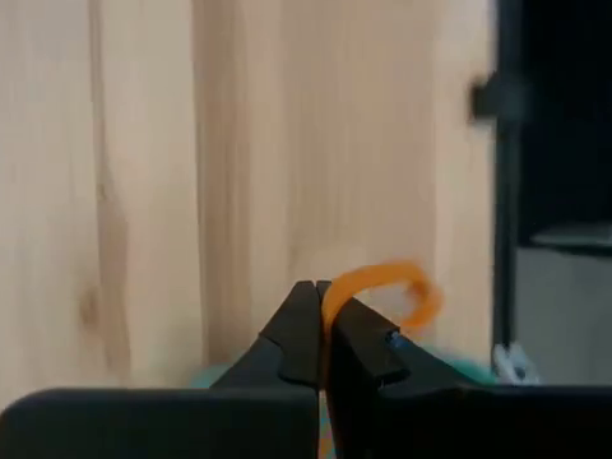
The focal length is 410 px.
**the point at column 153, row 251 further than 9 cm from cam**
Yes

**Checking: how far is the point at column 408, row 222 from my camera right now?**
24.8 cm

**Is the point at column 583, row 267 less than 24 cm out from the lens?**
No

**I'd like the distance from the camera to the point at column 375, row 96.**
23.6 cm

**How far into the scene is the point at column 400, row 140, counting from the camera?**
24.3 cm

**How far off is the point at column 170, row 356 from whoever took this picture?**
20.1 cm

